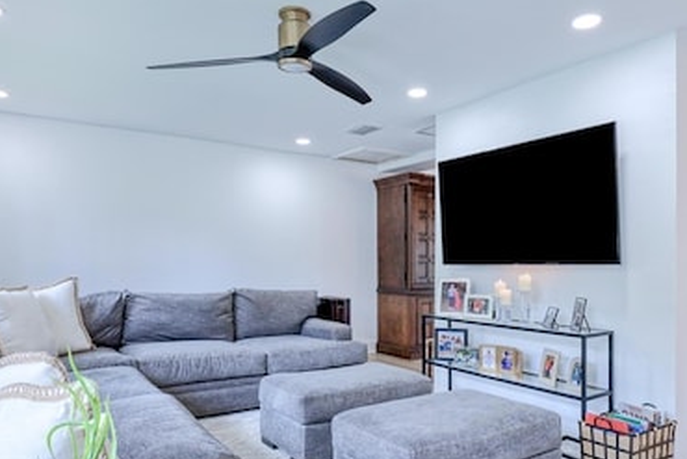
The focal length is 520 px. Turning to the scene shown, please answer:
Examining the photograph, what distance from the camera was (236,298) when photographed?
489 cm

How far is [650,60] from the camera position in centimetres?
297

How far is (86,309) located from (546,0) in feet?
13.0

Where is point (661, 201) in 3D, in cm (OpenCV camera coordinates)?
(185, -16, 289)

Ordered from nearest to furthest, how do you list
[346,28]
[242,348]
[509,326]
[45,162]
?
[346,28] < [509,326] < [242,348] < [45,162]

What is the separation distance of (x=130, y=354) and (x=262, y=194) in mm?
2519

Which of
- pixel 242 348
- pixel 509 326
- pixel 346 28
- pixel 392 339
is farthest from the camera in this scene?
pixel 392 339

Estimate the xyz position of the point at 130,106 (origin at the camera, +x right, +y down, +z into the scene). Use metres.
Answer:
(-1.71, -0.98, 4.60)

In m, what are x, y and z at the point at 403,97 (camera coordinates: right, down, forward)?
(0.49, -1.01, 4.13)

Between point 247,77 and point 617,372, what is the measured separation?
10.2 feet

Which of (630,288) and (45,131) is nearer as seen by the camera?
(630,288)

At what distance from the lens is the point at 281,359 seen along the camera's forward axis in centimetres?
410

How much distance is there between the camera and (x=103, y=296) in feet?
14.9

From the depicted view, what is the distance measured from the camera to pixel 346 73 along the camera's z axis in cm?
369

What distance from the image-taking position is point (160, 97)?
433 centimetres

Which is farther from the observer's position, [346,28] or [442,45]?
[442,45]

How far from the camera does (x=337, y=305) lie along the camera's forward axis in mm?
5234

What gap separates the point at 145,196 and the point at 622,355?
447cm

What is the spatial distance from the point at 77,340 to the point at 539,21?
375 cm

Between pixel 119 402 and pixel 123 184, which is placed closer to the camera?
pixel 119 402

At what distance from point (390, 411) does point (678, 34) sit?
102 inches

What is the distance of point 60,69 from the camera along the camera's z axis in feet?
12.4

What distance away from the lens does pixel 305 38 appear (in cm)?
253
